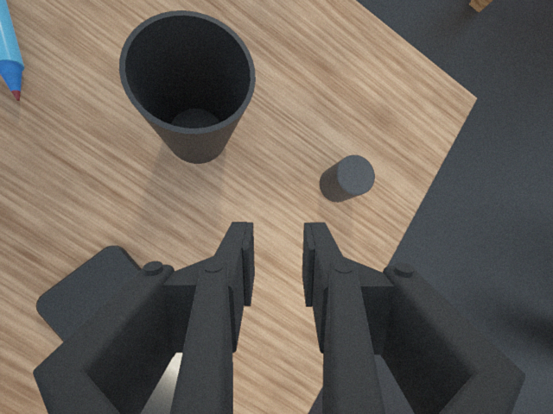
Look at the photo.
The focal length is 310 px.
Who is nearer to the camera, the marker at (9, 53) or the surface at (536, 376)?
marker at (9, 53)

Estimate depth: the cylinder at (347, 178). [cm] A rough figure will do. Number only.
24

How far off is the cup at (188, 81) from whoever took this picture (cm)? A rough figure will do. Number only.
23

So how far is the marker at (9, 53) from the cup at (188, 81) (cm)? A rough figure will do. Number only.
13

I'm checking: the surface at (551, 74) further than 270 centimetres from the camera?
nope

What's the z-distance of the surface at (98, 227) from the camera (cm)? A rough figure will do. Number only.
24

